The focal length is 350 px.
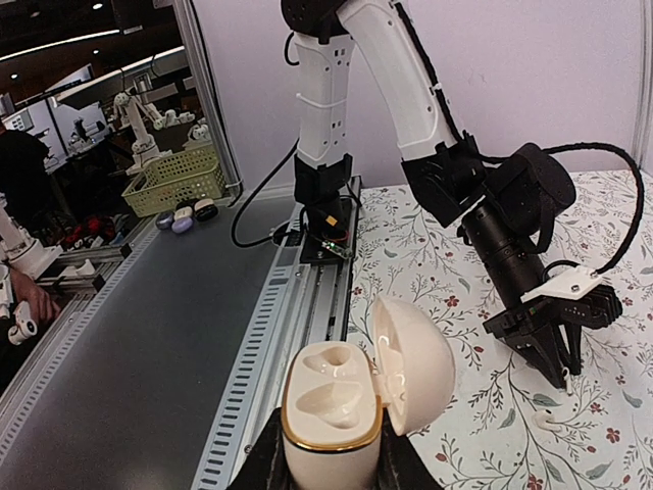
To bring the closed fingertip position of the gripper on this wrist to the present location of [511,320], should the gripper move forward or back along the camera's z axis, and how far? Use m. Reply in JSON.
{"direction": "forward", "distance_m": 0.190}

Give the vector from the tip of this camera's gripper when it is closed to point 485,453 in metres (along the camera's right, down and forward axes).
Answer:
(0.140, 0.137, 0.157)

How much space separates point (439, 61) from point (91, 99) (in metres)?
0.852

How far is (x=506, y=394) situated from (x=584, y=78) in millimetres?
693

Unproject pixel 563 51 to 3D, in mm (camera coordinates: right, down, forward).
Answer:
(497, -403, 539)

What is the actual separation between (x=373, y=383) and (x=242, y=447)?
0.979ft

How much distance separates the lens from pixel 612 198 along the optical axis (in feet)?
1.709

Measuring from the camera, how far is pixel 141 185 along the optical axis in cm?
91.8

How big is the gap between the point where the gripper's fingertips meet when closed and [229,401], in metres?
0.311

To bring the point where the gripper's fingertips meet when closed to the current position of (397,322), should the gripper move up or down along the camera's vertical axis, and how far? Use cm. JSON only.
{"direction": "up", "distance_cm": 3.3}

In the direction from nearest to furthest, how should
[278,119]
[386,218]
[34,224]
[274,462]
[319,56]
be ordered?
[274,462], [319,56], [386,218], [278,119], [34,224]

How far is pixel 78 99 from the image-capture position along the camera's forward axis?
69.0 centimetres

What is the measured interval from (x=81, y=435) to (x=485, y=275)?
58.5 cm

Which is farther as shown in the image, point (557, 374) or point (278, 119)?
point (278, 119)

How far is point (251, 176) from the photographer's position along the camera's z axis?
0.808m

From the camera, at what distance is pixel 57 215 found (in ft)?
8.001

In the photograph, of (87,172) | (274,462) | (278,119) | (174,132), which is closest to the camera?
(274,462)

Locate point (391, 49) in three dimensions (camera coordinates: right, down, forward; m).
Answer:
(0.061, -0.186, 0.297)

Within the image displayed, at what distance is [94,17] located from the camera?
327.0 centimetres

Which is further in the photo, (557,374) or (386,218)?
(386,218)

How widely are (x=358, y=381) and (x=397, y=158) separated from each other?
0.722 metres

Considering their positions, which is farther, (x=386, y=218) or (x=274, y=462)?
(x=386, y=218)

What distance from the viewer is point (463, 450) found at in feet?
0.852

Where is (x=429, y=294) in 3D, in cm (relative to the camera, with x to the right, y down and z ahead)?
(13.1, 6.7, 43.6)

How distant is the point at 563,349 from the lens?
0.293 meters

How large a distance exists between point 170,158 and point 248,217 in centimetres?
46.2

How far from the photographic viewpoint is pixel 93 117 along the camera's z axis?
3171 millimetres
